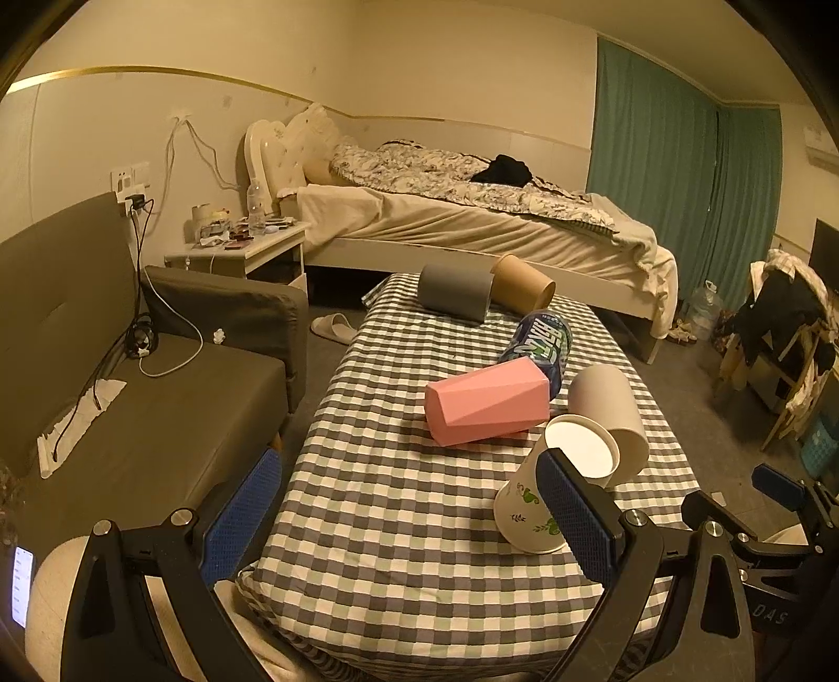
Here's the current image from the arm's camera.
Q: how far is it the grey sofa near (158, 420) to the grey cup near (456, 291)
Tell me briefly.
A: Roughly 58.5 cm in a straight line.
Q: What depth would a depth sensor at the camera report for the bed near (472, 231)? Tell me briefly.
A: Around 121.5 cm.
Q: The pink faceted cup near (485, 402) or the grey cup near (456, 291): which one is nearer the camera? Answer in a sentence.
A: The pink faceted cup is the nearer one.
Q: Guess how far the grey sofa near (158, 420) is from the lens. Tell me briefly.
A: 47.5 cm, roughly.
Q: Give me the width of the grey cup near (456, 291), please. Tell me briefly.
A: Probably around 6.8 cm.
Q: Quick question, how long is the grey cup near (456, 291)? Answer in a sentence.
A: It's about 10.1 cm long.
